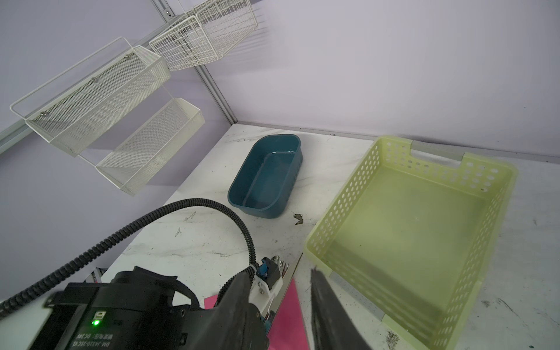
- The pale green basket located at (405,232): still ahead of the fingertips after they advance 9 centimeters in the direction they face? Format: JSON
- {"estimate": true}
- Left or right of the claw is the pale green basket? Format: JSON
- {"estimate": "right"}
